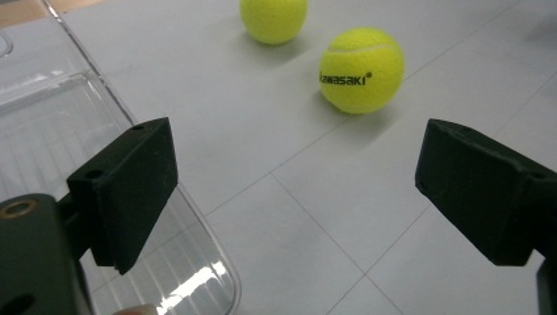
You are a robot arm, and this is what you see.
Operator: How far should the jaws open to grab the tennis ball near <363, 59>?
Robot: 6.0cm wide.
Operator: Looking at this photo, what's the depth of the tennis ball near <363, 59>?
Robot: 20.0cm, roughly.
